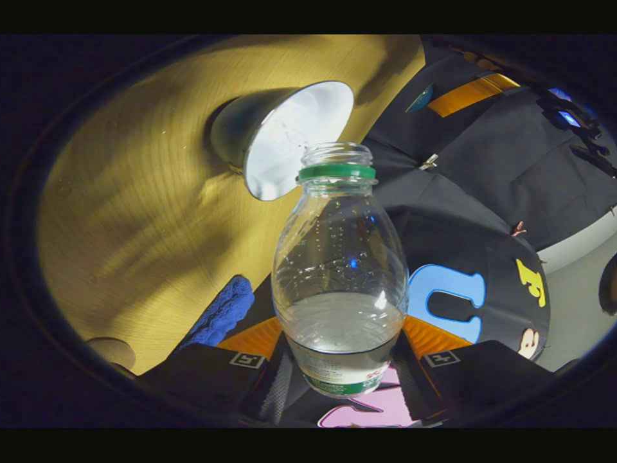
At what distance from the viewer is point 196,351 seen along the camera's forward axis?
0.240 ft

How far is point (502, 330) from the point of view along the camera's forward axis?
33.9 centimetres

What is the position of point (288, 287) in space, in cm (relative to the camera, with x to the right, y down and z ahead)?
(-0.9, 2.7, 8.6)

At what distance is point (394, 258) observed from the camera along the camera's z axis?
0.266 feet

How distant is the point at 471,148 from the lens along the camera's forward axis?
1.469 feet

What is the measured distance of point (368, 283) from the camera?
7.7 cm

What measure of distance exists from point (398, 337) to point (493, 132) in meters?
0.77

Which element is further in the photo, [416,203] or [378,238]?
[416,203]

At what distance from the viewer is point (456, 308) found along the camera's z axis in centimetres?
41.6

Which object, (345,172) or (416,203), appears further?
(416,203)

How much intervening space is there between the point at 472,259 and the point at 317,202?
62.7 centimetres

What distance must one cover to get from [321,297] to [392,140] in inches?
24.58

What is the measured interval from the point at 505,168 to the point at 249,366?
817 mm

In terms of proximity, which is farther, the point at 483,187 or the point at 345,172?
the point at 483,187

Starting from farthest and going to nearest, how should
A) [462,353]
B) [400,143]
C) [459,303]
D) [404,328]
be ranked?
[400,143] > [459,303] > [404,328] > [462,353]

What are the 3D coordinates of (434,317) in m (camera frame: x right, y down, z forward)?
(0.322, 0.262, 0.419)

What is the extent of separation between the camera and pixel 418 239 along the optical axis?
1.782 ft

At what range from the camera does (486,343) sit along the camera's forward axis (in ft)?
0.18

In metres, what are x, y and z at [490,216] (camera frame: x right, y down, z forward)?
(0.580, -0.062, 0.464)

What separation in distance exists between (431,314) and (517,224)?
482mm

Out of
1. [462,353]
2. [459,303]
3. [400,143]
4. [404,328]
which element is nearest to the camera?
[462,353]

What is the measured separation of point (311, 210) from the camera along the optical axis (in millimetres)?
87

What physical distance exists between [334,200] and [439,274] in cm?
55.1
